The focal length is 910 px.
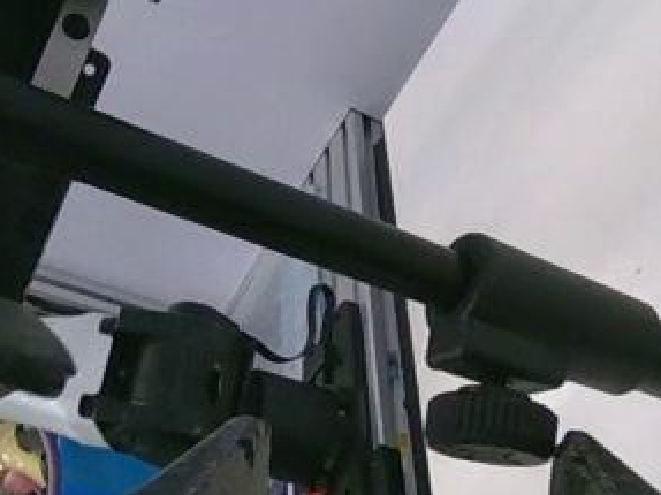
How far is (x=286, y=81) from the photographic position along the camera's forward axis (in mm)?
754

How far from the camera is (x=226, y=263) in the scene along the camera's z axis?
2.861 feet

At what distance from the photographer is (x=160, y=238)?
2.792ft

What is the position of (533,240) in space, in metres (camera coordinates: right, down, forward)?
(0.100, -0.003, 0.438)

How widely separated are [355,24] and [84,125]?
611 mm

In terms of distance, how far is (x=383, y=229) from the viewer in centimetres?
14.2

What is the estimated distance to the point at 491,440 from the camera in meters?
0.14

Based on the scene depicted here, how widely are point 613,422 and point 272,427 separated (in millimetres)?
229

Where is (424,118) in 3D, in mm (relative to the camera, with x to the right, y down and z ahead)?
(65, -87, 620)

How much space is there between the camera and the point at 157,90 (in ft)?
2.50

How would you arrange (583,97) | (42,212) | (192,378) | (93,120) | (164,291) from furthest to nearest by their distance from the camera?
(164,291) → (192,378) → (583,97) → (42,212) → (93,120)

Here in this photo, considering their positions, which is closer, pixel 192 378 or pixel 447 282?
pixel 447 282

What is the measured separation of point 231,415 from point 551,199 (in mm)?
210

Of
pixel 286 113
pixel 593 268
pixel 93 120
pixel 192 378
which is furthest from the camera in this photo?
pixel 286 113

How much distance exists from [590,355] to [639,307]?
1.4cm

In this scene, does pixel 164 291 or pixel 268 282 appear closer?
pixel 268 282

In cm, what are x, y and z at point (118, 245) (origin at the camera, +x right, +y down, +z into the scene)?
(-19.2, 0.0, 85.5)

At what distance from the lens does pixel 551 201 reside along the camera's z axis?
0.43 m

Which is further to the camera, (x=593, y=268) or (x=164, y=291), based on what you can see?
(x=164, y=291)

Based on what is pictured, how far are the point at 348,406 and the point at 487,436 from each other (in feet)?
1.35

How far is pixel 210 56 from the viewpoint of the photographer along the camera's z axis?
2.426 feet

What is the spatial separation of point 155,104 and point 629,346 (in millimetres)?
663

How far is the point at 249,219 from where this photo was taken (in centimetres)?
13.6
